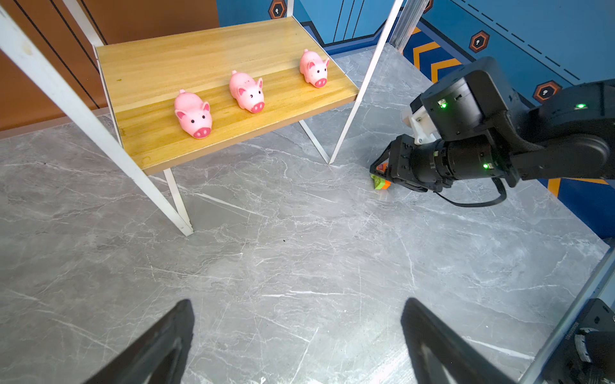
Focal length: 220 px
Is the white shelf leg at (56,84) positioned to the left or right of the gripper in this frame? Left.
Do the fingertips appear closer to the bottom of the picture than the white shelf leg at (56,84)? Yes.
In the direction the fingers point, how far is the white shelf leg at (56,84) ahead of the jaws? About 77 mm.
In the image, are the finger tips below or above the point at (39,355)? Above.
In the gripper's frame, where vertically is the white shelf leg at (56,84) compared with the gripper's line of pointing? Up: 82 mm.
